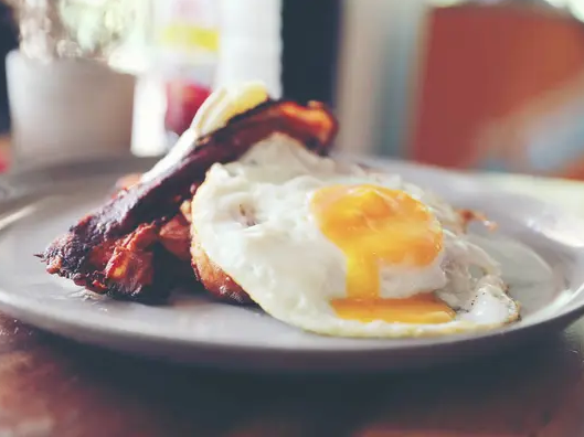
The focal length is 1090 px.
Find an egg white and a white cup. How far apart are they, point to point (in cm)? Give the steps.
Egg white: at (311, 265), depth ≈ 37.1 cm
White cup: at (67, 110), depth ≈ 62.7 cm
Difference in the image plane ≈ 15.1 cm
Depth difference = 62.7 - 37.1 = 25.6 cm
Total distance = √(difference in the image plane² + depth difference²) = √(15.1² + 25.6²) = 29.7 cm
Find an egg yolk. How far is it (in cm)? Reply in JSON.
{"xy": [379, 245], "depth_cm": 38.3}
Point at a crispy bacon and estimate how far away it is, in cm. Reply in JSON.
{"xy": [159, 209], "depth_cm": 41.7}
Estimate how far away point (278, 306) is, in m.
0.359
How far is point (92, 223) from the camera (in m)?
0.413
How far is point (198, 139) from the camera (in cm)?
43.6
